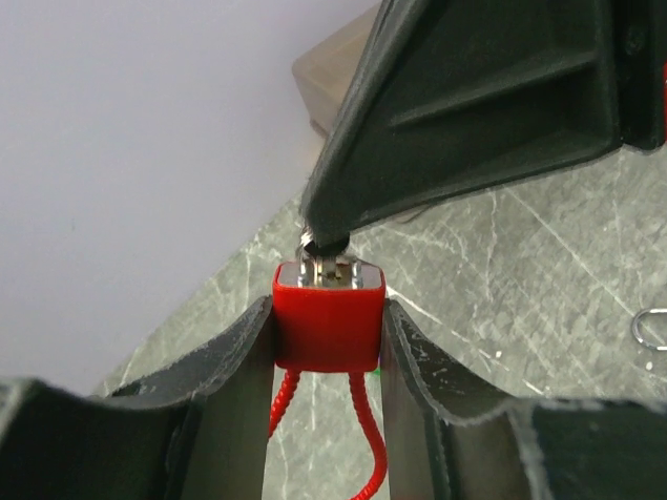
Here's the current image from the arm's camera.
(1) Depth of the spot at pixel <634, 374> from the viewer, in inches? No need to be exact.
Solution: about 17 in
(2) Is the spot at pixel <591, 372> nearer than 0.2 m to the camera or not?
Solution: no
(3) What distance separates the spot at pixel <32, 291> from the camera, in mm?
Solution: about 612 mm
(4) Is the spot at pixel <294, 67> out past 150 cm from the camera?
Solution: no
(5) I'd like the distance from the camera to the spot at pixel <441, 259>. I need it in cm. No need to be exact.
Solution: about 60 cm
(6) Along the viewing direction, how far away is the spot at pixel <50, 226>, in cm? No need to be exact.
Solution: about 59 cm
